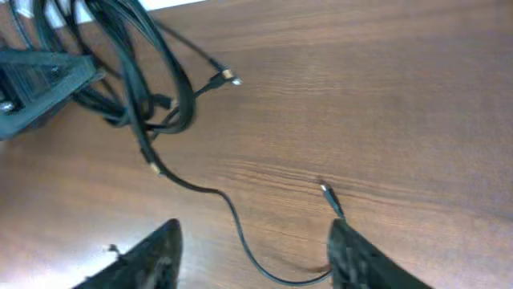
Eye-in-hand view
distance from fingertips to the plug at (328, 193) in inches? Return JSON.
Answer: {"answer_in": 13.0}
